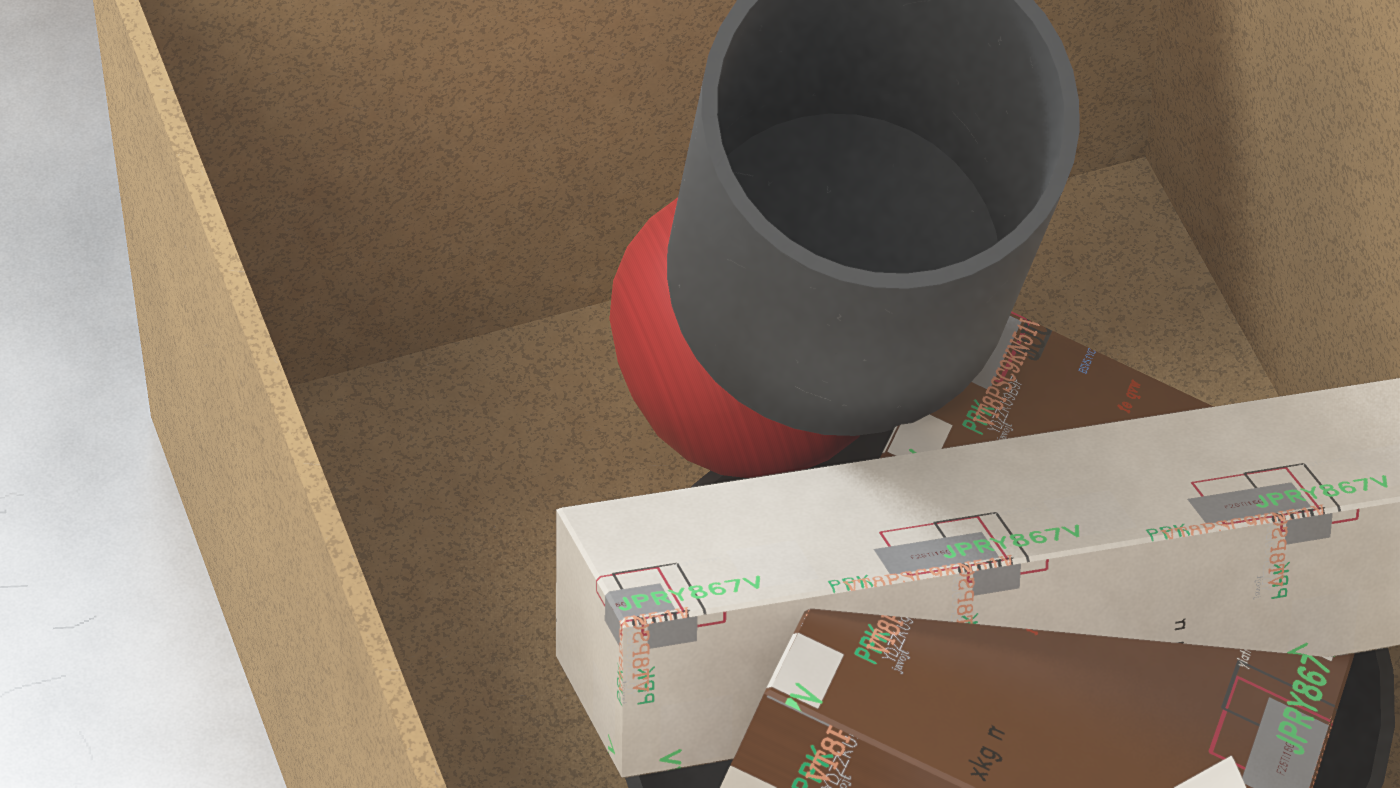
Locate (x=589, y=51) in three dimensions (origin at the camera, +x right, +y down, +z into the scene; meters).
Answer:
(-0.025, -0.079, 1.138)

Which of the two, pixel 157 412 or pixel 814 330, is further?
pixel 157 412

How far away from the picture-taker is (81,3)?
1.276 meters

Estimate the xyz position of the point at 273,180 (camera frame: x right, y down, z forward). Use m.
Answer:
(-0.097, -0.049, 1.134)

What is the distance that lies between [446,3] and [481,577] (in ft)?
0.449

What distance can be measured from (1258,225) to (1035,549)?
0.683 feet

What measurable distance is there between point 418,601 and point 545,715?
4.4 cm

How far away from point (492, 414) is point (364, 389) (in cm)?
3.2

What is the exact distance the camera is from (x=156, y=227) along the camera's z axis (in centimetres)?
107.6

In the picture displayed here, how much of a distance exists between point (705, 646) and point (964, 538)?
59 millimetres

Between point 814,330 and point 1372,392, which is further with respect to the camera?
point 1372,392

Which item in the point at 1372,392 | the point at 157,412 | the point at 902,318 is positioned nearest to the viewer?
the point at 902,318

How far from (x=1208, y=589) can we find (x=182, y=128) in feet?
0.752

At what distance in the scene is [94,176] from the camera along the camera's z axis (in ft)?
4.061

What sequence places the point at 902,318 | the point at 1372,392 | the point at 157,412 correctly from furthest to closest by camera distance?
the point at 157,412
the point at 1372,392
the point at 902,318

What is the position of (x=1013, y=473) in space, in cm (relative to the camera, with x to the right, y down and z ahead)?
(6.4, 1.6, 100.9)

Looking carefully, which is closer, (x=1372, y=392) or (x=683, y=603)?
(x=683, y=603)

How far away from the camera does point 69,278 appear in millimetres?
1216

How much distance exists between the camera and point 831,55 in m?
1.016

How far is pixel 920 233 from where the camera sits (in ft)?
3.418

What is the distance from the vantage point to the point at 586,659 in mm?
990

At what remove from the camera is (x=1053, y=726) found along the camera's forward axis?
3.172ft

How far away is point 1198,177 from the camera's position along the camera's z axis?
1.202 meters
